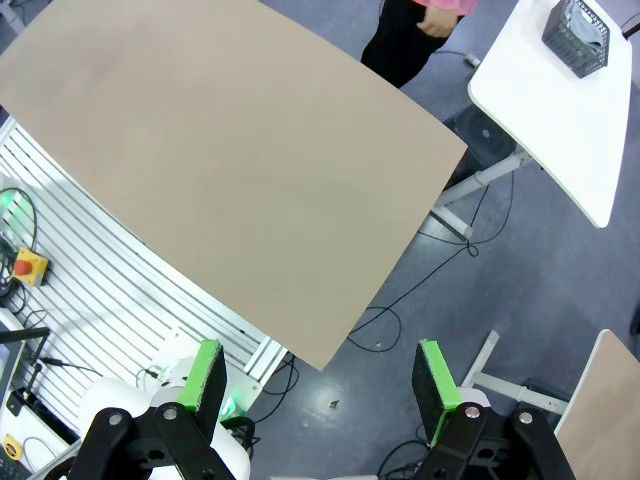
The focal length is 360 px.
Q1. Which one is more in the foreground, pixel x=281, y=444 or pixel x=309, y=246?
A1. Pixel x=309, y=246

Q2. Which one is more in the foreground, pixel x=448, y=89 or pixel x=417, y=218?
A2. Pixel x=417, y=218

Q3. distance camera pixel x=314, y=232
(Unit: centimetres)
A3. 69.8cm

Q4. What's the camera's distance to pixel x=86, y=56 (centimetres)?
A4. 65.8cm

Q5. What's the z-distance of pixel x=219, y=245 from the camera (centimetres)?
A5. 66.6cm

